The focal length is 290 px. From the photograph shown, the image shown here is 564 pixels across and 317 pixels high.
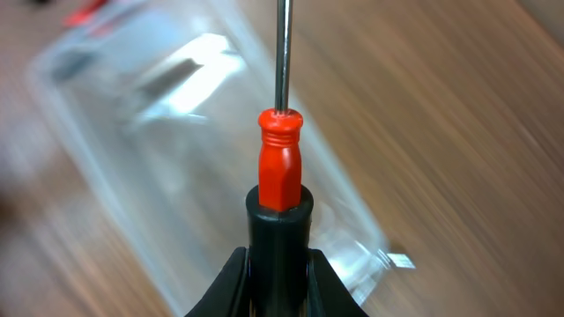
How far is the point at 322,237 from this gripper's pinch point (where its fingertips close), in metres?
0.256

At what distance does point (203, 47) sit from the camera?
357 millimetres

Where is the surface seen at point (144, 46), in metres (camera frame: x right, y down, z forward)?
(-0.171, -0.140, 0.358)

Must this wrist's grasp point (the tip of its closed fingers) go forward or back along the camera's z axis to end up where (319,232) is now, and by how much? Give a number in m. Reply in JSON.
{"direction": "forward", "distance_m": 0.244}

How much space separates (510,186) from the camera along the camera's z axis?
1.112ft

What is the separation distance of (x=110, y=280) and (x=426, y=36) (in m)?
0.488

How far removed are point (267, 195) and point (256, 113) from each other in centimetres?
28.3

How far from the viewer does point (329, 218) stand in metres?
0.340

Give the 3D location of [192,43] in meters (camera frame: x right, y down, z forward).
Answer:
(-0.109, -0.143, 0.357)

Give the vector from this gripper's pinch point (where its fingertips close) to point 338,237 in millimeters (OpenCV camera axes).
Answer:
(71, 60, 243)

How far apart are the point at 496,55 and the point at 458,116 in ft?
0.299

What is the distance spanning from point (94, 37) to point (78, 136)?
12.7cm

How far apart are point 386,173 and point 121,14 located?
1.273 ft

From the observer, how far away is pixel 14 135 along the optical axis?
1.157ft

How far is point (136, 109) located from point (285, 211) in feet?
1.109

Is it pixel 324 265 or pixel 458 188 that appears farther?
pixel 458 188

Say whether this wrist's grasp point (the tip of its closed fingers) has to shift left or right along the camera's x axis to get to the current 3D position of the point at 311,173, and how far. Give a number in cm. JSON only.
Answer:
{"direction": "right", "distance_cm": 3.9}

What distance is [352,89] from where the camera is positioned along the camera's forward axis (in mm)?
350

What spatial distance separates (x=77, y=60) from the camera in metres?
0.358

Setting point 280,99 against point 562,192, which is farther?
point 562,192

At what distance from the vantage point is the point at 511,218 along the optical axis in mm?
336

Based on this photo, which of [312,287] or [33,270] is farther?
[33,270]

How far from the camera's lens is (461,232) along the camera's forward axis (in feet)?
1.103

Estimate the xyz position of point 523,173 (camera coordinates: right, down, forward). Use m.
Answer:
(0.293, 0.020, 0.339)

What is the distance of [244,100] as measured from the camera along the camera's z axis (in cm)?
35.1
